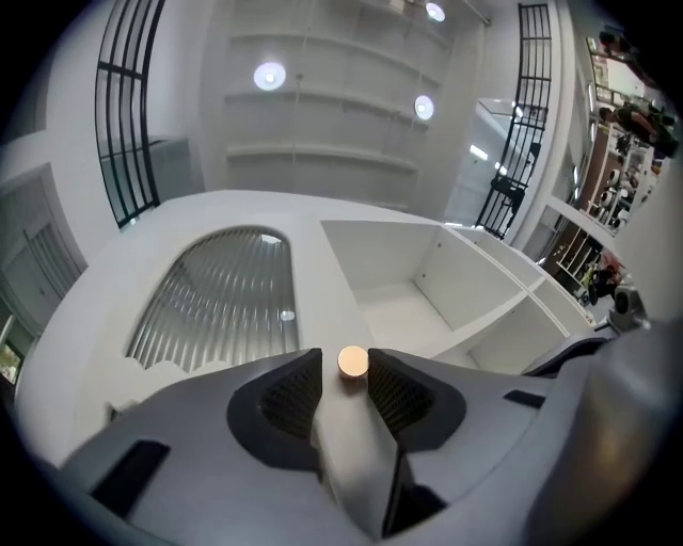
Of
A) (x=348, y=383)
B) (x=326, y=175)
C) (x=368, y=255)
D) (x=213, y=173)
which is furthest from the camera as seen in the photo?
(x=326, y=175)

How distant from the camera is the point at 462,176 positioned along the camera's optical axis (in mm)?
3840

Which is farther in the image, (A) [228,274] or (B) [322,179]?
(B) [322,179]

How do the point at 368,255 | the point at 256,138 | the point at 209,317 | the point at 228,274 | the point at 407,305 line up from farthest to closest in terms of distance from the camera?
the point at 256,138 → the point at 407,305 → the point at 368,255 → the point at 228,274 → the point at 209,317

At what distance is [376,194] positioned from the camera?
4518mm

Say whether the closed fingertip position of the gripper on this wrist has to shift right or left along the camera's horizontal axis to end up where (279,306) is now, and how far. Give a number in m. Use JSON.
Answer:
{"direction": "left", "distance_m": 0.070}

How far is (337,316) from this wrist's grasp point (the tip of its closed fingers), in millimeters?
34

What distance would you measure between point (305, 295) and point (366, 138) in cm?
478.2

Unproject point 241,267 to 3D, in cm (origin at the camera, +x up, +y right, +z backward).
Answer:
(0.5, -13.0, -18.5)

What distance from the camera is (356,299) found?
491 mm

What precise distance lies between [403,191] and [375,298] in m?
5.17

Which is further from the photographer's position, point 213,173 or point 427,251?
point 213,173

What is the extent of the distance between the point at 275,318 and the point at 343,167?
15.010 feet

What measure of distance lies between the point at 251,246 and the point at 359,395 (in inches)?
8.98

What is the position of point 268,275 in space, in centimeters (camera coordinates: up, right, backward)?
(-0.6, -8.8, -17.8)

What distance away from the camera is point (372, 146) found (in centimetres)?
360.5

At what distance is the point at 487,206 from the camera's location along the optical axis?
9.970 ft

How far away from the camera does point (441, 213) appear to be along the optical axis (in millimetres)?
4542

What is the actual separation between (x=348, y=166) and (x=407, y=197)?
218.1 centimetres

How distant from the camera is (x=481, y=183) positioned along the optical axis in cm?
408.5

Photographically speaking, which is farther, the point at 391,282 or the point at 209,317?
the point at 391,282

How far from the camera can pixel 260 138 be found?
281.3 centimetres

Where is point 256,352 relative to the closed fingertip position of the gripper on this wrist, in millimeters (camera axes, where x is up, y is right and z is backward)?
(-14, -79, -5)

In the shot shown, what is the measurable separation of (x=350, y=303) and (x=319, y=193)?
4.49m

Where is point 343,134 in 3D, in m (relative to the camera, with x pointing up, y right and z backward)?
(3.339, -0.017, -3.267)

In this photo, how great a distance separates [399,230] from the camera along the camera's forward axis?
0.42 m

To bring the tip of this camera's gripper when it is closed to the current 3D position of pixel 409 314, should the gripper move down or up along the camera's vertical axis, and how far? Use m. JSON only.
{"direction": "down", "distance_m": 0.082}
